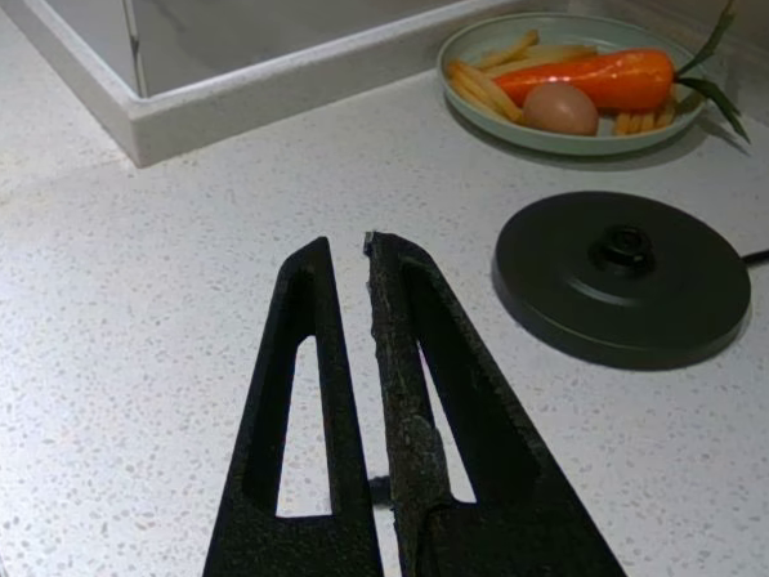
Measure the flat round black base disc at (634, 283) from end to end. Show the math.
Physical size ≈ 13.6 cm
Edges: (492, 260), (751, 303)
Size in the image = √((751 - 492)² + (303 - 260)²) = 263 px
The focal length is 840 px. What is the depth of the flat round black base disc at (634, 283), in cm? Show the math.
Depth = focal length × physical size / size in the image = 840 × 13.6 / 263 = 43.4 cm
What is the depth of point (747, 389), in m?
0.414
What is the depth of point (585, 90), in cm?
57.3
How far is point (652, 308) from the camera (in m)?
0.441
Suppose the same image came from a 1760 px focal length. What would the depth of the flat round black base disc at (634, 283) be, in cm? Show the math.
Depth = focal length × physical size / size in the image = 1760 × 13.6 / 263 = 91.0 cm
